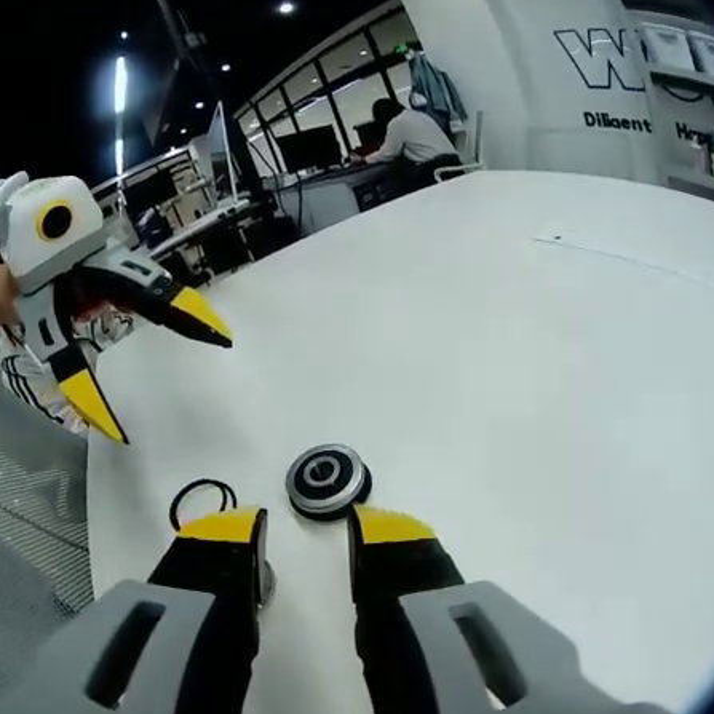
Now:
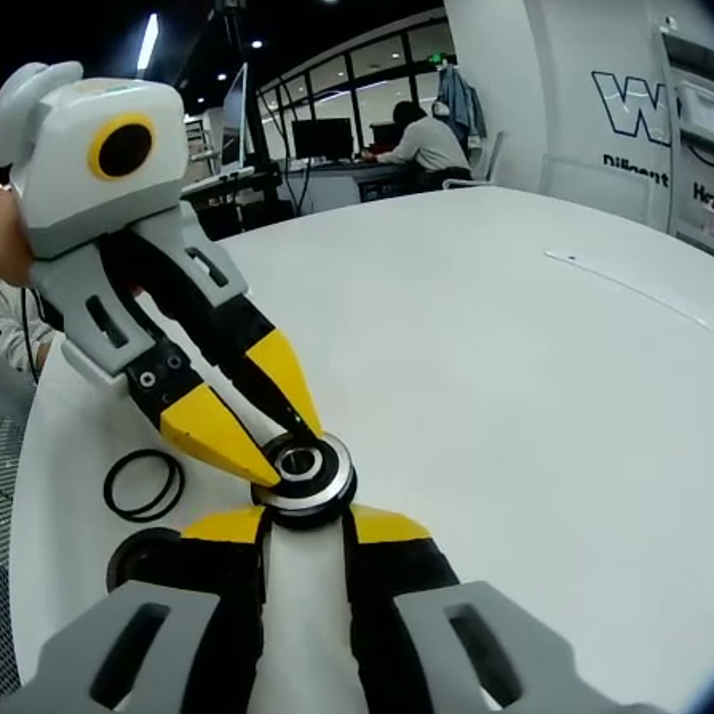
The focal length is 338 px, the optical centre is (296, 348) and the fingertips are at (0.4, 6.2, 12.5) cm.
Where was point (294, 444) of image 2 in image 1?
[318, 457]
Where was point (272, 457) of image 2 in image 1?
[301, 468]
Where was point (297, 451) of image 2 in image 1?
[321, 462]
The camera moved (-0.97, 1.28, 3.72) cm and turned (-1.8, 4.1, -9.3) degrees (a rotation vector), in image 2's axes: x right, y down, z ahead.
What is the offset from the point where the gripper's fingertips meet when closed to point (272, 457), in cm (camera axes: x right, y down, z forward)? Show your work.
In image 1: (301, 468)
Lens distortion: small
With the camera's turn undone = (301, 468) rotated by (1.8, -4.1, 9.3) degrees = (258, 454)
Shift in x = 258 − 272 = -14 px
Pixels from centre = 258 − 296 = -38 px
Depth = (focal length × move right − pixels from centre × move ahead) / shift = (338 × (-0.97) − (-38) × 3.72) / (-14) = (-327.86 − (-141.36)) / (-14) = -186.5 / (-14) = 13.3 cm
Right of the camera ≈ -1.0 cm
Down from the camera ≈ 4.5 cm
From the fingertips = (right, down, depth) − fingertips = (-1.0, 4.5, 13.3) − (0.4, 6.2, 12.5) = (-1.4, -1.7, 0.8) cm
If I closed now, would that point be between the fingertips? maybe
